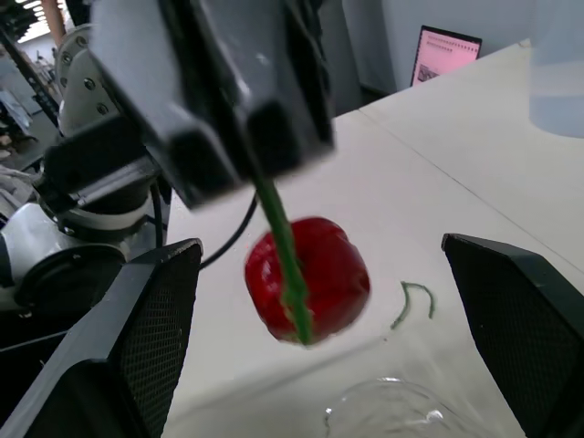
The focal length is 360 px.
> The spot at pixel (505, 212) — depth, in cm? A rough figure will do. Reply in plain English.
Looks like 36cm.
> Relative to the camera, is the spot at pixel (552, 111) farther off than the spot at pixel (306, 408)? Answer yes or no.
yes
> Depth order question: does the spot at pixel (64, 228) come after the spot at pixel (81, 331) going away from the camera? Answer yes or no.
yes
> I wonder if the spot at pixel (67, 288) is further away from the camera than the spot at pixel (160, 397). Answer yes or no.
yes
